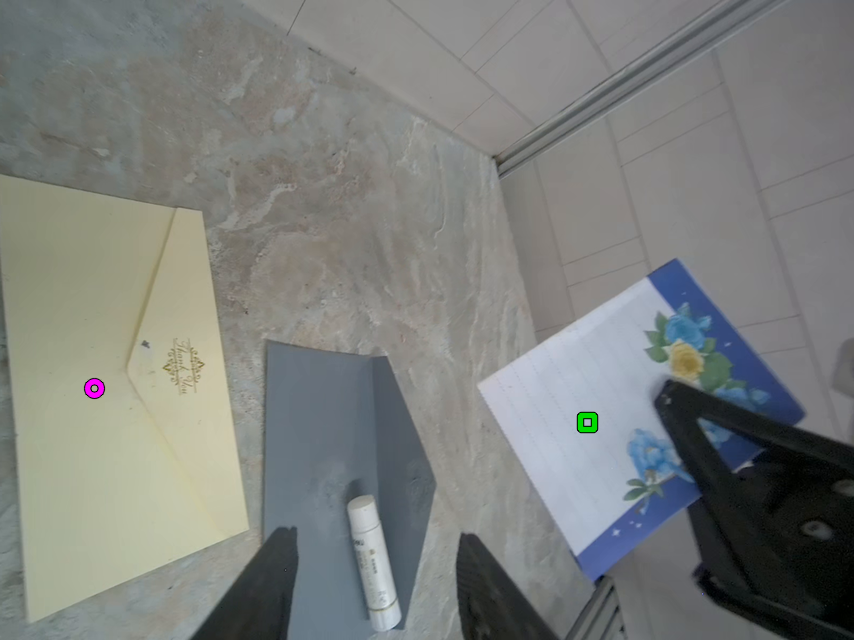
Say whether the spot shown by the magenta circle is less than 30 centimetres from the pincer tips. yes
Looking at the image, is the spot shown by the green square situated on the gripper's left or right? right
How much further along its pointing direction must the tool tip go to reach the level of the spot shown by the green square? 6.8 centimetres
